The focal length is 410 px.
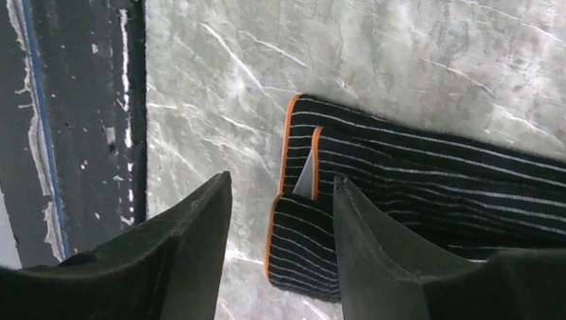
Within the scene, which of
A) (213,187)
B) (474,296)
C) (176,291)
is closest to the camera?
(474,296)

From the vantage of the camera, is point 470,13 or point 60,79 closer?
point 470,13

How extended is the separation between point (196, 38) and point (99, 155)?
107 millimetres

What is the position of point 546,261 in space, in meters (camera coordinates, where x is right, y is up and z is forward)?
(0.021, -0.008, 0.033)

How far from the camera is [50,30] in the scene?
210 mm

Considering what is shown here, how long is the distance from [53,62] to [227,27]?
0.365 ft

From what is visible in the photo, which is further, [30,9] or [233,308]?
[233,308]

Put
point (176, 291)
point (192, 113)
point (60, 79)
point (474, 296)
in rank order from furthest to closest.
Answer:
point (60, 79) > point (192, 113) > point (176, 291) > point (474, 296)

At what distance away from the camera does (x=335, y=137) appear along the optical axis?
15.5 cm

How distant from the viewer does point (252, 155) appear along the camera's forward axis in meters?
0.199

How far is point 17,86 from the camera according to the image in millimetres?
235

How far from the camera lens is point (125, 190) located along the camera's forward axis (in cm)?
24.9

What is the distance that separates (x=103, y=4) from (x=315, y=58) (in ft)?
0.346

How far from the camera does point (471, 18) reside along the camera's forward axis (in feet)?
0.433

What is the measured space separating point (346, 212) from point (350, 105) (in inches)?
2.49

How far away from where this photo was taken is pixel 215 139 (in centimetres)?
20.3

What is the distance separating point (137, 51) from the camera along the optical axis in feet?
0.642

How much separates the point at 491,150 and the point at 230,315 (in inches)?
7.66

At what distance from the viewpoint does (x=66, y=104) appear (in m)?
0.233

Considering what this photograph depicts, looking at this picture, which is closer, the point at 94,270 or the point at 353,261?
the point at 94,270

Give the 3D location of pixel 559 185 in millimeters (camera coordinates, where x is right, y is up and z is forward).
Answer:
(94, -9, 138)

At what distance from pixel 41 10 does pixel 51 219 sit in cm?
14.9

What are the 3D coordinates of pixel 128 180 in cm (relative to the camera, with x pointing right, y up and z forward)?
(-9.0, -1.2, 24.4)
